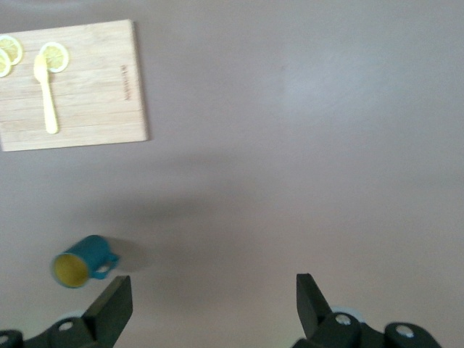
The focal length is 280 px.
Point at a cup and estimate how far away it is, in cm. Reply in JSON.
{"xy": [89, 259], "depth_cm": 58.0}
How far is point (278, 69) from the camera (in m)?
0.558
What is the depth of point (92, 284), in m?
0.691
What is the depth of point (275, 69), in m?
0.558
